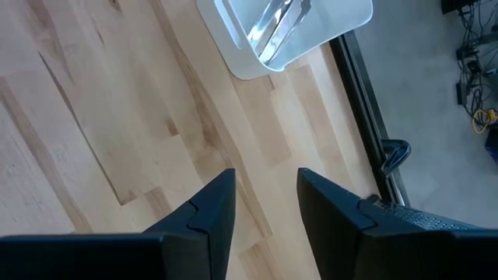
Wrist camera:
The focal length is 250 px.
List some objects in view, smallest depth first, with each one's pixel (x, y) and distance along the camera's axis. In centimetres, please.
- white plastic bin: [229, 22], 25.8 cm
- black cable bundle: [471, 76], 227.4 cm
- yellow cable: [492, 114], 243.7 cm

